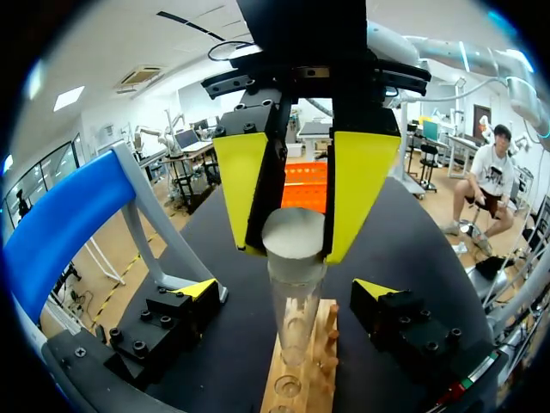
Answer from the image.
- measured depth of point (213, 124): 192 in
- camera distance difference point (393, 207) vs point (296, 79): 14 in
- line length point (296, 79) to point (289, 370): 11 in
- greater camera distance (point (227, 68), point (160, 269)): point (227, 68)
- point (289, 370) z distance from camera: 6 in
- point (393, 207) / point (305, 74) distance: 18 in
